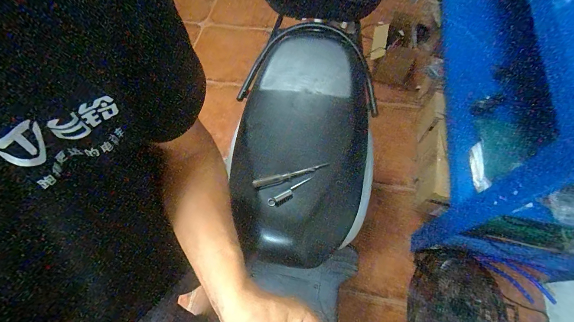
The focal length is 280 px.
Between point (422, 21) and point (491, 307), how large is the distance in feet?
4.558

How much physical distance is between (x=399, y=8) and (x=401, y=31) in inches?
29.85

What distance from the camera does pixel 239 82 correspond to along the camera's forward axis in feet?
5.350

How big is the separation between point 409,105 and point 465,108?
358 millimetres

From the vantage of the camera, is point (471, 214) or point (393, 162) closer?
point (471, 214)

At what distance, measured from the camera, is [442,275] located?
1.004 m

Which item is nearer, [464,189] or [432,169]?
[464,189]

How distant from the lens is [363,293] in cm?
115.6

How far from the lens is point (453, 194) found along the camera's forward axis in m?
1.145

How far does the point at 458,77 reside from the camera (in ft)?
4.126

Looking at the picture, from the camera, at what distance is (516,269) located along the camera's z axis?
110.5 centimetres

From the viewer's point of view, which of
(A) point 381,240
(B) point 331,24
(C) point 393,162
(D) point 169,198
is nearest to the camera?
(D) point 169,198

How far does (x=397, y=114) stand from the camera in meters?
1.528

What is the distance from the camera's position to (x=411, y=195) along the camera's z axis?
129.7 centimetres

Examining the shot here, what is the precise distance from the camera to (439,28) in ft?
4.678

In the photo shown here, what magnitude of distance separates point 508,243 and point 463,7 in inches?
47.12

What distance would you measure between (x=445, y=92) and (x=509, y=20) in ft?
1.093

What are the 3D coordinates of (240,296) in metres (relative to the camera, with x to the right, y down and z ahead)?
(-0.046, 0.134, 0.279)

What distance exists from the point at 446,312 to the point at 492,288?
0.540 ft

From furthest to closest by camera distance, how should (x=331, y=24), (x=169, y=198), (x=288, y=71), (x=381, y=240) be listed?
(x=381, y=240)
(x=331, y=24)
(x=288, y=71)
(x=169, y=198)

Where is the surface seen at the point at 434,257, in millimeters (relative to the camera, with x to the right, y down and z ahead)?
(555, 363, 1064)

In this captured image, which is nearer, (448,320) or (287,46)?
(287,46)

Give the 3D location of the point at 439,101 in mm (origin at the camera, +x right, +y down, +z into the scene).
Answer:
(709, -279, 1315)
